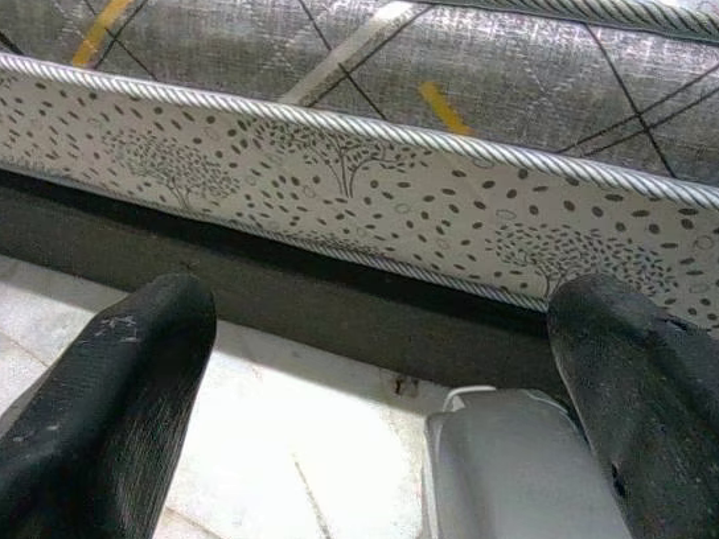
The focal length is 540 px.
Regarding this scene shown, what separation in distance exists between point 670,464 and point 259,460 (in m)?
0.52

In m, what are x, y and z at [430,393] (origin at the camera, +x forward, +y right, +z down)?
(0.561, 0.074, 0.130)

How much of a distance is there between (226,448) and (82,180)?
295 mm

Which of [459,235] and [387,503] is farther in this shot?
[387,503]

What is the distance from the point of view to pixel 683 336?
0.07m

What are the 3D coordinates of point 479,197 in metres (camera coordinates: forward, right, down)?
(0.307, 0.068, -0.041)

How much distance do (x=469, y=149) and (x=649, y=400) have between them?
217 mm

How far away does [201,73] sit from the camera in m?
0.32

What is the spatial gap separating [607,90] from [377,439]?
0.40 metres

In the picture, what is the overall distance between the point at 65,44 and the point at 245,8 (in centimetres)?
13.8

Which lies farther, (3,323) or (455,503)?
(3,323)

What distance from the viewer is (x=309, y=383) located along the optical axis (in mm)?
575

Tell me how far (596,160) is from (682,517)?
224 mm

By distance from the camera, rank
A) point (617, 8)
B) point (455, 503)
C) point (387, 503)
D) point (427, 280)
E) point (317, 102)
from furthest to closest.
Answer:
point (387, 503) → point (427, 280) → point (317, 102) → point (617, 8) → point (455, 503)

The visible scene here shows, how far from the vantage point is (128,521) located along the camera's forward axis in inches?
2.55

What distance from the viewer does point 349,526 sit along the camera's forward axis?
0.50m

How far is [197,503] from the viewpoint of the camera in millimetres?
521

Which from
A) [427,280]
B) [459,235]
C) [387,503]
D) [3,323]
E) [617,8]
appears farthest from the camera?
[3,323]

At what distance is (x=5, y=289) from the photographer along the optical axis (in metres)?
0.68

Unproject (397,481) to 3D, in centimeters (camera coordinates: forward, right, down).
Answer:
(51.5, 3.6, 20.5)

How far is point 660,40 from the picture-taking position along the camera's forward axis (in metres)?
0.23

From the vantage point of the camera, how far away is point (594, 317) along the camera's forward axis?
0.09 metres

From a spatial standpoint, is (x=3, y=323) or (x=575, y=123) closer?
(x=575, y=123)
